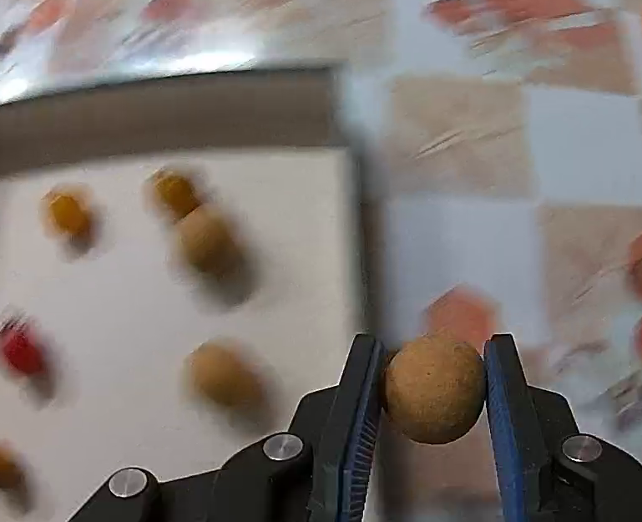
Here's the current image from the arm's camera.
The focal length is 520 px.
Prompt: The surface at (529, 24) is how far from the round tan-brown fruit @ (433, 389) in inches? Just the number. It may not be in the frame, in which case answer "unknown".
Response: 8.5

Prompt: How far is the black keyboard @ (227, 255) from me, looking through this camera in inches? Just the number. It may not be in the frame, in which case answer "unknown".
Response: unknown

